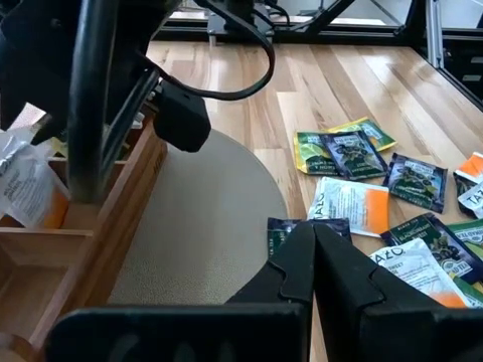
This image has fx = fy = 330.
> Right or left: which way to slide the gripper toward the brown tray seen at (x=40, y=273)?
Left, I think.
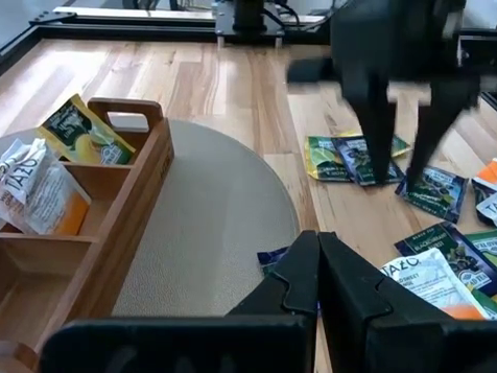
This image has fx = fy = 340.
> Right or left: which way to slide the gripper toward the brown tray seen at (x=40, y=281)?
Left, I think.
